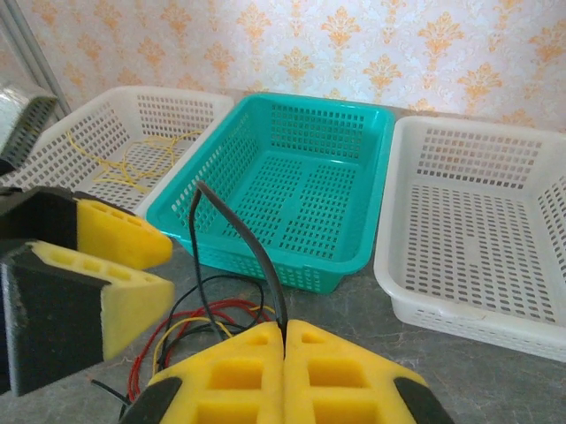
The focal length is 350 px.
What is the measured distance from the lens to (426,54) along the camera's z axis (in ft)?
1.67

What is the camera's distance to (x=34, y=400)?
14.19 inches

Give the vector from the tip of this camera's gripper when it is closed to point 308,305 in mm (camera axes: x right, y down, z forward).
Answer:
(27, 85, 337)

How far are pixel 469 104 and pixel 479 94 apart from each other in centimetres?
2.0

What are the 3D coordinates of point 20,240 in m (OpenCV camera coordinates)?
(-0.113, 0.013, 0.146)

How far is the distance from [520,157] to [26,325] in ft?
2.02

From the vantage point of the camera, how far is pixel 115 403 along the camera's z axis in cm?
35.5

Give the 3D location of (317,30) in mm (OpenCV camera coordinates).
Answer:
(49, -277, 533)

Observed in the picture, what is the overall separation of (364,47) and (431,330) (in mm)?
415

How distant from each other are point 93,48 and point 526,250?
83.6 centimetres

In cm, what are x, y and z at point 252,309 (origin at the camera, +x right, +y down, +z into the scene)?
(-4.2, 12.3, 42.3)

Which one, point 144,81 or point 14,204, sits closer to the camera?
point 14,204

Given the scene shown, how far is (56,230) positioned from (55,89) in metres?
0.74

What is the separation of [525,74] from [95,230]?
572mm

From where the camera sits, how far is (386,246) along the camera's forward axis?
35.8cm

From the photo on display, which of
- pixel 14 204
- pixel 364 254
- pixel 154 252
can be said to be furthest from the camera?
pixel 364 254

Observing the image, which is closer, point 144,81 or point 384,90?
point 384,90

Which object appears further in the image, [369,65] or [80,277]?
[369,65]

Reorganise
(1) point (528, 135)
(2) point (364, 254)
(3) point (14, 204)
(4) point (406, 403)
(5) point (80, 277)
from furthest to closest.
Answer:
(1) point (528, 135) → (2) point (364, 254) → (3) point (14, 204) → (5) point (80, 277) → (4) point (406, 403)

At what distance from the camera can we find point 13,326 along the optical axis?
130mm

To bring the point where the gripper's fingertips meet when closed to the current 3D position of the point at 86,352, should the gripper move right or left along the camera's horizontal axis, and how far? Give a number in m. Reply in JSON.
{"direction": "left", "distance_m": 0.085}

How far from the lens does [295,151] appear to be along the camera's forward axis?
2.141 ft

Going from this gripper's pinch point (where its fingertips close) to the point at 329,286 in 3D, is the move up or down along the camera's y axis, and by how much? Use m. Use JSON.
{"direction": "down", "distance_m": 0.057}

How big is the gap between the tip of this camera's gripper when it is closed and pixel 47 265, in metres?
0.10

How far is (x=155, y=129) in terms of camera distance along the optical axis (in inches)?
27.26

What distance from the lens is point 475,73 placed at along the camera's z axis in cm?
50.6

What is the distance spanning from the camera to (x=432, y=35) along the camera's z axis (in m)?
0.49
